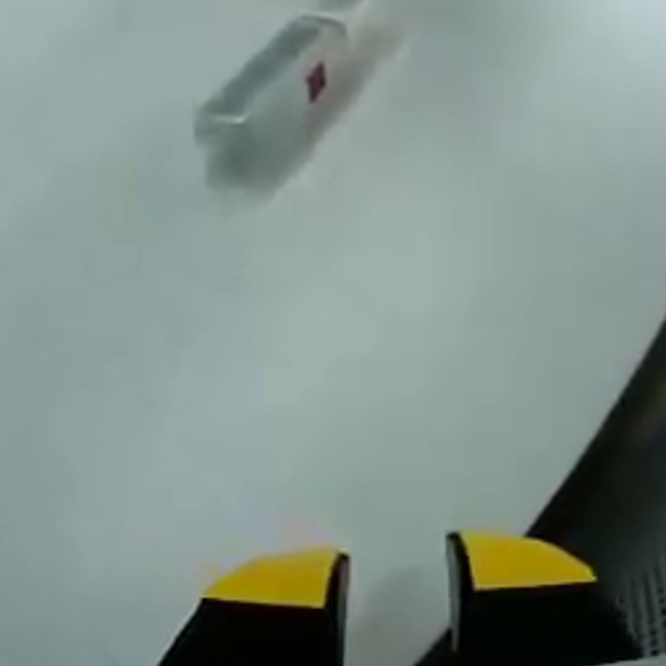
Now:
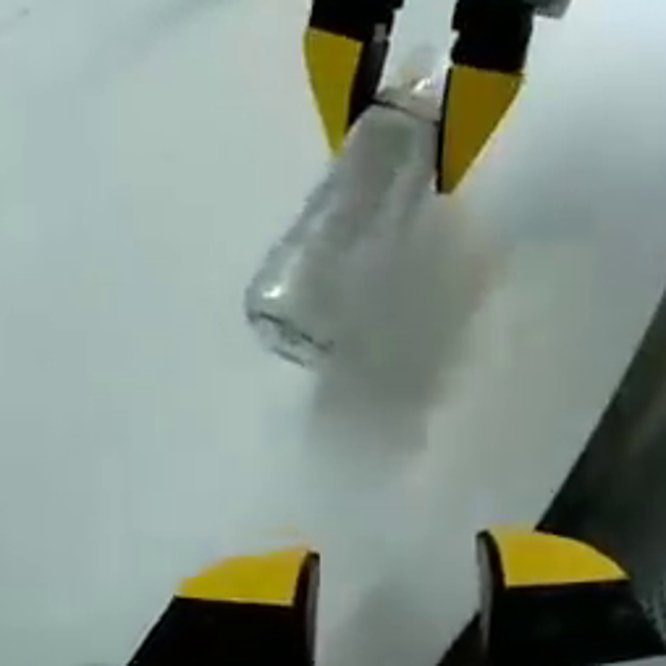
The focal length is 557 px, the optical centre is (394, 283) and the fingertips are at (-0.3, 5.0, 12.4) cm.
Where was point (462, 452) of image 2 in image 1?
[462, 437]
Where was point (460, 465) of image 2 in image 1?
[459, 450]
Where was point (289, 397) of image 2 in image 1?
[294, 372]
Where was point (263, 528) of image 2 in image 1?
[268, 504]
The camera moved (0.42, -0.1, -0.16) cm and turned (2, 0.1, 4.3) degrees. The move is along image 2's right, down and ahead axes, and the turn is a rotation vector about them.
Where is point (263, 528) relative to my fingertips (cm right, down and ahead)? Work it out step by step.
Match in image 1: (268, 504)
Lens distortion: too large to triangulate
Depth ≈ 14.9 cm
Right of the camera ≈ -3.9 cm
Down from the camera ≈ 7.2 cm
From the fingertips = (right, down, depth) − fingertips = (-3.9, 7.2, 14.9) − (-0.3, 5.0, 12.4) = (-3.6, 2.2, 2.5) cm
Between the fingers? no
